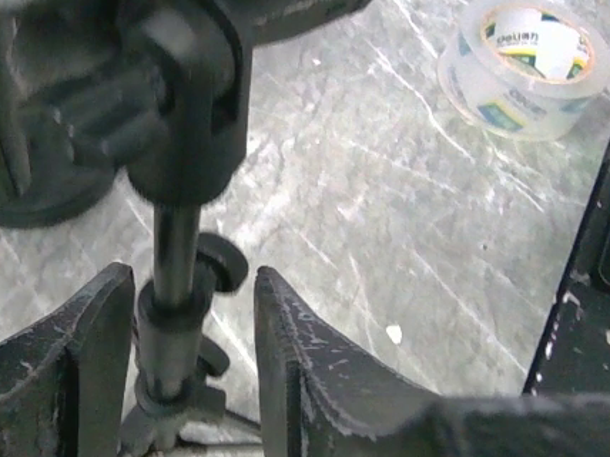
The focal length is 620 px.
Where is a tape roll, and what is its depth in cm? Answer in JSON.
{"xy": [512, 34], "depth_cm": 47.3}
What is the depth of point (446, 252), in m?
0.38
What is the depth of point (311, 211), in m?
0.39
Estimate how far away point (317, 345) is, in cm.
9.4
